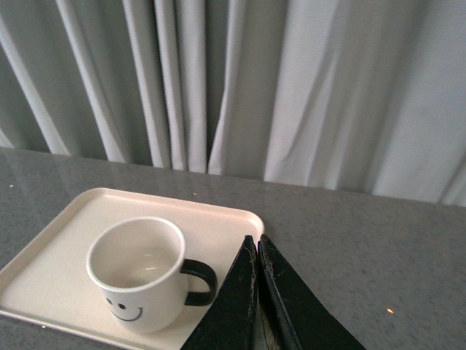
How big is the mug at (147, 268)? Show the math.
Actual size ≈ 11.8 cm
Edge pixels: (120, 222), (177, 316)
Apparent size = √((177 − 120)² + (316 − 222)²) = 110 px
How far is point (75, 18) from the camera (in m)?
0.423
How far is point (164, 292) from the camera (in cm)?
26.9
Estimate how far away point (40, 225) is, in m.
0.441
